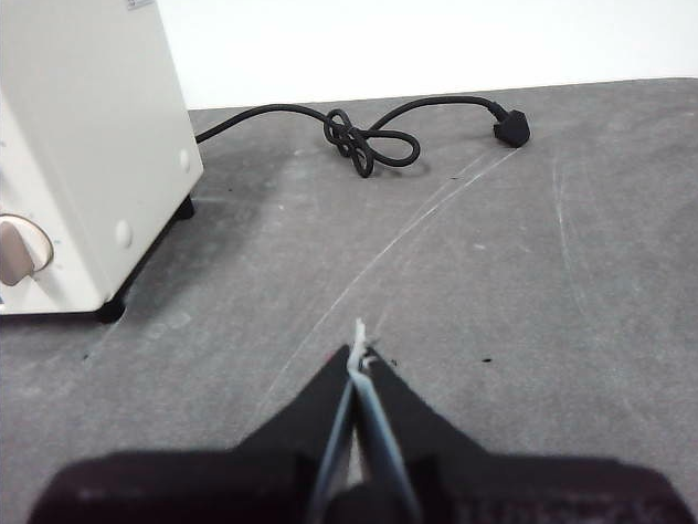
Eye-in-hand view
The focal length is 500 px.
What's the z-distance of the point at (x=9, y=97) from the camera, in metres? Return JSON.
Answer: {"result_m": 0.238}
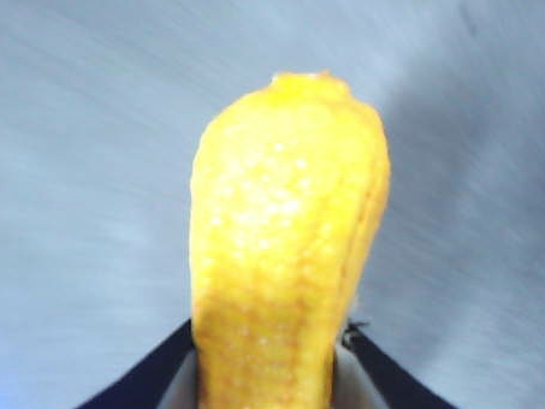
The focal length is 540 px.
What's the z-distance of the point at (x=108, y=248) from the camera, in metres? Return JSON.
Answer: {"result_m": 0.227}
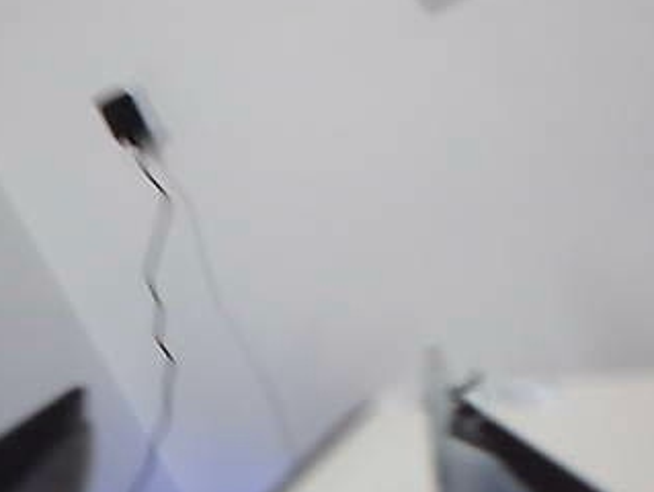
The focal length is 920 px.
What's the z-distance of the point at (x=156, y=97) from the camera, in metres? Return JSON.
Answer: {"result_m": 1.060}
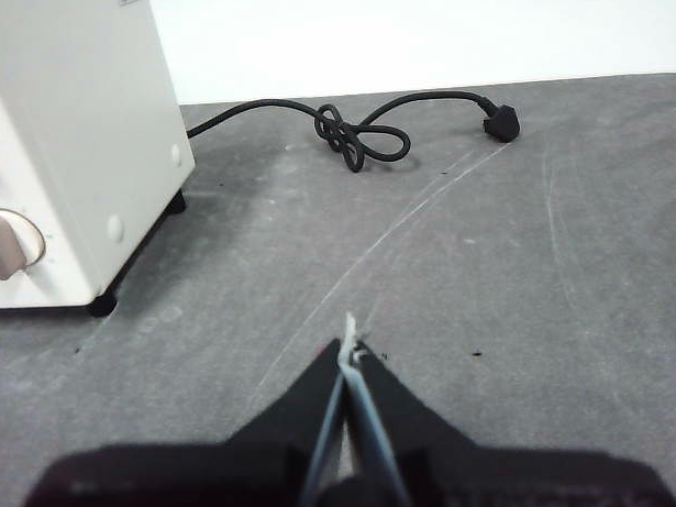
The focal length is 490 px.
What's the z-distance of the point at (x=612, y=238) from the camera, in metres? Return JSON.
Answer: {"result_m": 0.361}
